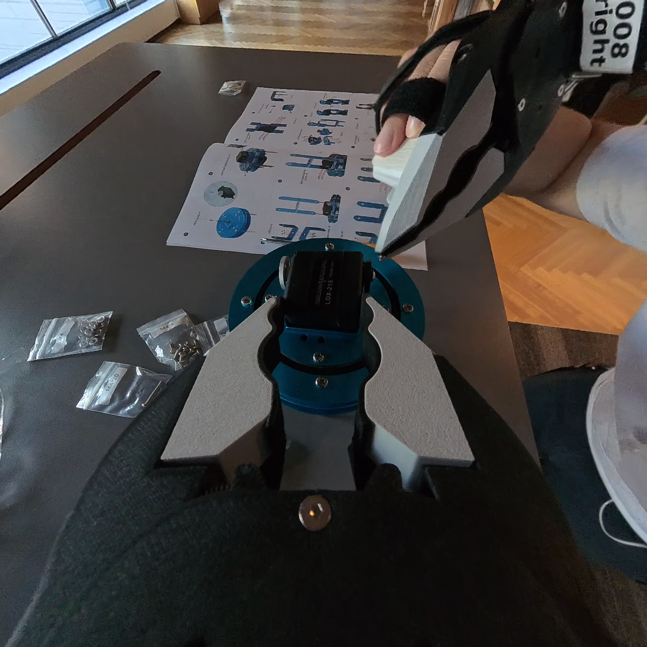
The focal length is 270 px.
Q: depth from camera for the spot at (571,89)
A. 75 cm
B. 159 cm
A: B. 159 cm
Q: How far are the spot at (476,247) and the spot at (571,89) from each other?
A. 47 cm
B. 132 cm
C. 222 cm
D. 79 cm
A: C. 222 cm
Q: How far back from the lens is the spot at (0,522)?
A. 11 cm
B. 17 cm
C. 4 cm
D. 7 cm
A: B. 17 cm
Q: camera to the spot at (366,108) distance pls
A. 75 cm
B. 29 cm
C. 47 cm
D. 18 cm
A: C. 47 cm
